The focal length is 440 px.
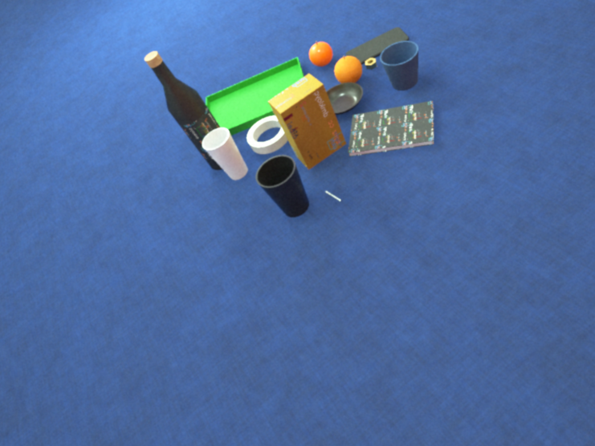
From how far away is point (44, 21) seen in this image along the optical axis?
2.389m

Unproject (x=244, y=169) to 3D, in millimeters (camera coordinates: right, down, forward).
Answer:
(-124, -125, 1038)

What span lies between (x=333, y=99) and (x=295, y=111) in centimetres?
24.5

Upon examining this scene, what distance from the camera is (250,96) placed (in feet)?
4.035

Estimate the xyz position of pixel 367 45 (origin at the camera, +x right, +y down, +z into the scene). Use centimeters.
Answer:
(18.2, -46.5, 116.1)

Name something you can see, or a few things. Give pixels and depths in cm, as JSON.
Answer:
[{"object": "cup", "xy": [286, 191], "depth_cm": 83.6}, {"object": "bowl", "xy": [344, 97], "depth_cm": 107.4}, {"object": "tray", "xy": [252, 97], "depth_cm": 122.3}]

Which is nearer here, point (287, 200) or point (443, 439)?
point (443, 439)

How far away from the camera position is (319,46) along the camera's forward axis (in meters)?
1.151

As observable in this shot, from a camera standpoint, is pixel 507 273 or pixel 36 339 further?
pixel 36 339

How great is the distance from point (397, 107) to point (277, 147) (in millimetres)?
290

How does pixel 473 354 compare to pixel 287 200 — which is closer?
pixel 473 354

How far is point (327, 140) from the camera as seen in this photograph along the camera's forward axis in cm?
95.1

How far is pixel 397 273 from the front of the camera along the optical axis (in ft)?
2.457

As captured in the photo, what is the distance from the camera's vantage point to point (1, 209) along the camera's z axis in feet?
4.494

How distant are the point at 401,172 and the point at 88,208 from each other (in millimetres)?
836

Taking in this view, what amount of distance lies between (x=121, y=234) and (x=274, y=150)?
1.393 feet

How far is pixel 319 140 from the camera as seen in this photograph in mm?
940

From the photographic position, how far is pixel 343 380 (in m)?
0.676
